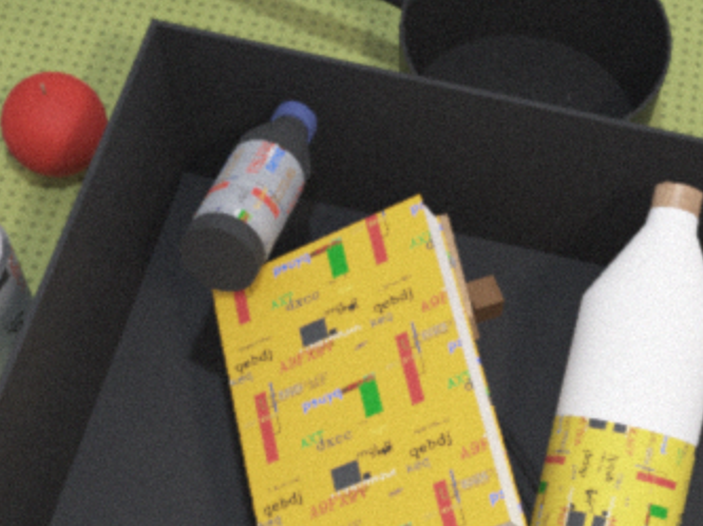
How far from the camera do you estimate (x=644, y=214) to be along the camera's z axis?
3.205 feet

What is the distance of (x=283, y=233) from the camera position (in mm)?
1060

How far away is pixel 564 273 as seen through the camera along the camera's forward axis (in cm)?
104.1

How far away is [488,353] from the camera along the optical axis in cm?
100.4

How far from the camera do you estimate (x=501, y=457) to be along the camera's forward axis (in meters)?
0.773

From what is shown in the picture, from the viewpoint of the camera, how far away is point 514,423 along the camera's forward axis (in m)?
0.974

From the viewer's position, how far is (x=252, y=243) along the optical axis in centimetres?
84.2

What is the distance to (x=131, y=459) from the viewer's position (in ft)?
3.152
